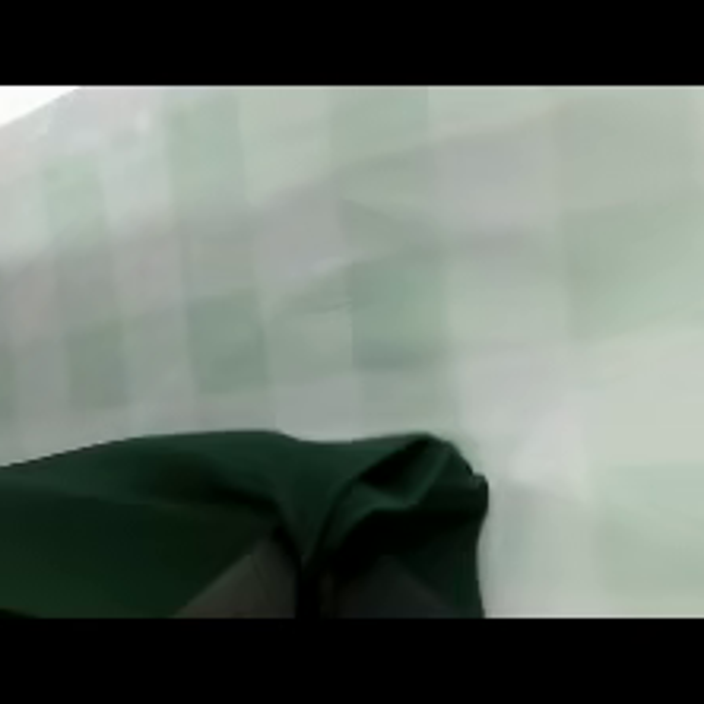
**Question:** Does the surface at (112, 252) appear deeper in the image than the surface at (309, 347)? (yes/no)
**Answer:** Yes

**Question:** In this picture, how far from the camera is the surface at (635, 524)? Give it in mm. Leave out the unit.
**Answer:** 229

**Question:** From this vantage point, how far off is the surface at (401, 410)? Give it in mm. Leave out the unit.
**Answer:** 271

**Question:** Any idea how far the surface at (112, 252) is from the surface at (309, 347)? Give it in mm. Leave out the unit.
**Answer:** 119

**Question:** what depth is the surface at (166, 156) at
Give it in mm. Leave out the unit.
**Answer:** 324

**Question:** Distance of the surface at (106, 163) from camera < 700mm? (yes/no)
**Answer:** Yes

